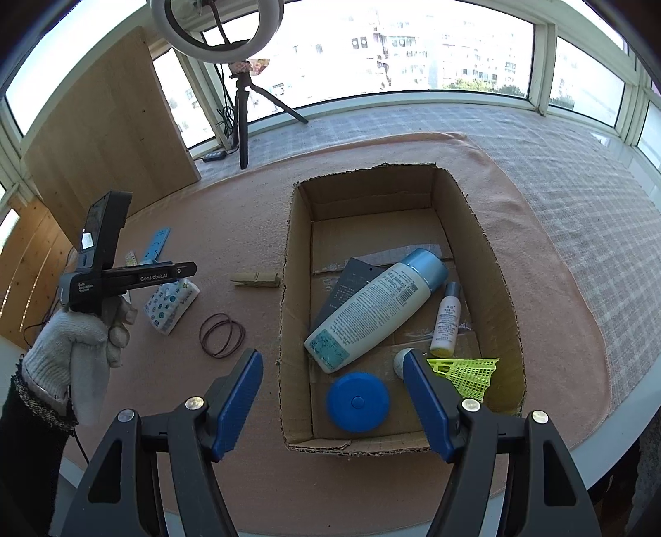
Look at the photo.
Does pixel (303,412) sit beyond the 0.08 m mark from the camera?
Yes.
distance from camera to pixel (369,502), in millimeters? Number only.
156
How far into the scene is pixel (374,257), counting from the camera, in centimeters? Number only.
26.6
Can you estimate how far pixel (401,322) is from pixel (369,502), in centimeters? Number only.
16.2
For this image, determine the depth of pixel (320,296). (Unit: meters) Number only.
0.258
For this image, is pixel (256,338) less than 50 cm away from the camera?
Yes.
